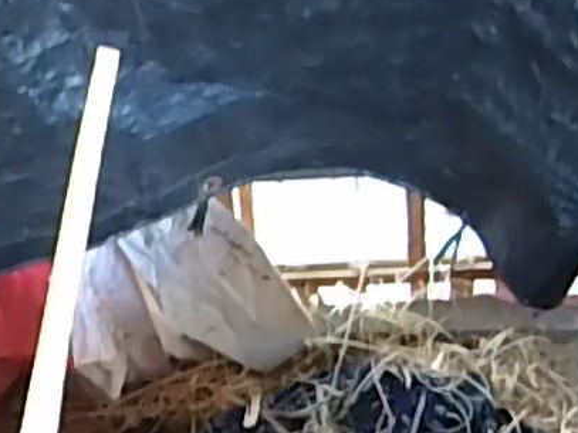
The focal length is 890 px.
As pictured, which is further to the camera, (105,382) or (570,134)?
(105,382)

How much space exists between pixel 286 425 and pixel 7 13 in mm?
689

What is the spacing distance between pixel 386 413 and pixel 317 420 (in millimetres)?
104

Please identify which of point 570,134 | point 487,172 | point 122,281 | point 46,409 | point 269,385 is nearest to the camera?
point 46,409

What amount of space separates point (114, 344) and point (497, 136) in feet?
1.979

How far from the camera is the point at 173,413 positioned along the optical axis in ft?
3.985

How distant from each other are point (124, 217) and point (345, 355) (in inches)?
17.54

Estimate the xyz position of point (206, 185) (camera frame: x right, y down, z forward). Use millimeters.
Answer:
(-89, -34, 970)

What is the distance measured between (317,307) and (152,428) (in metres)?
0.287

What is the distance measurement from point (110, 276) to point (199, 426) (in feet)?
0.793

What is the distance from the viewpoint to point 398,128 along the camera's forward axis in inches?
35.77

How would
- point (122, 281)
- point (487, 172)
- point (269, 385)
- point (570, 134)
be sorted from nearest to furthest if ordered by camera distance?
point (570, 134) → point (487, 172) → point (122, 281) → point (269, 385)

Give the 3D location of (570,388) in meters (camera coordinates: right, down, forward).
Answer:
(0.402, 0.246, 1.275)

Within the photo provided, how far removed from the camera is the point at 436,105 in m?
0.866

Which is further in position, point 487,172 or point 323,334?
point 323,334

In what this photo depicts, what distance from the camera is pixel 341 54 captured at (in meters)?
0.839

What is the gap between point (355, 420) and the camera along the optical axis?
1139mm

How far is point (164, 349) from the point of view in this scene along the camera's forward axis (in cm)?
129.0

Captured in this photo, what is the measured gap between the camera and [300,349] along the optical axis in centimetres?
129.4

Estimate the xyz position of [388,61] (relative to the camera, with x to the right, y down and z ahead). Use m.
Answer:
(0.094, -0.146, 0.846)

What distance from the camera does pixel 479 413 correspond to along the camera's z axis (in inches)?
45.34

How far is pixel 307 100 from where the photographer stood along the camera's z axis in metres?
0.886

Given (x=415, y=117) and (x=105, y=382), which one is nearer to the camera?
(x=415, y=117)
